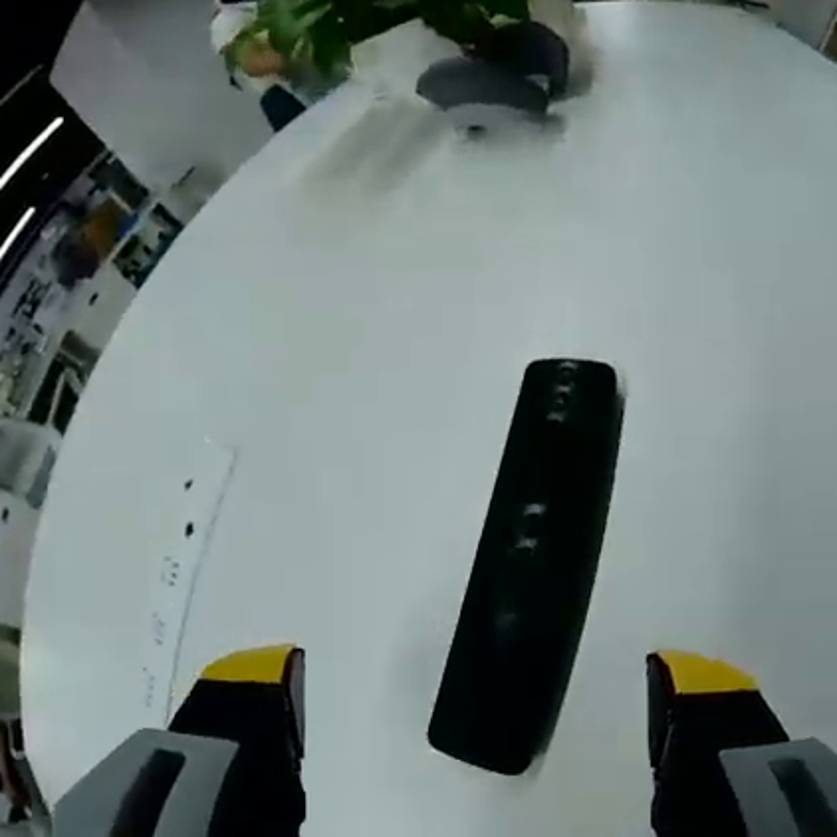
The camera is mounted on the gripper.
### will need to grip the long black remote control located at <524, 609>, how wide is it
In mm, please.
About 41 mm.

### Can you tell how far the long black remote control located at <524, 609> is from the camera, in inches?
About 5.2 in.

